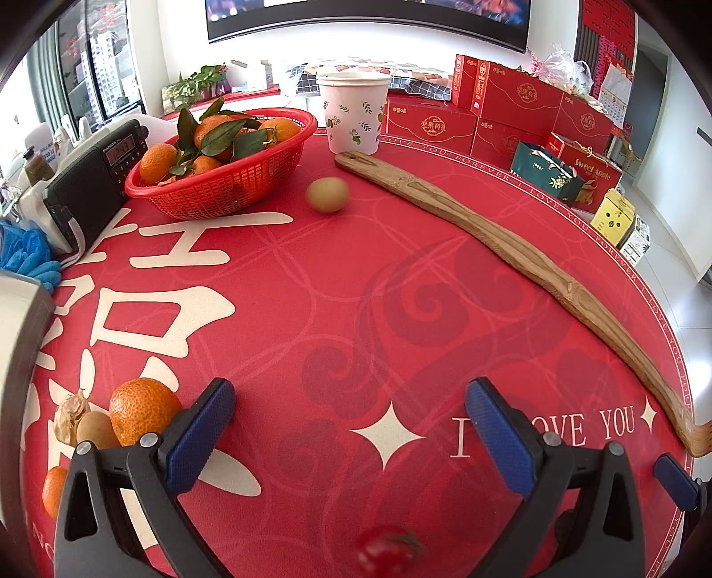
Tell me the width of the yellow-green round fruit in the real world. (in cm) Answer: ~2.9 cm
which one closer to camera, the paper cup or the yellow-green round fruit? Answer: The yellow-green round fruit
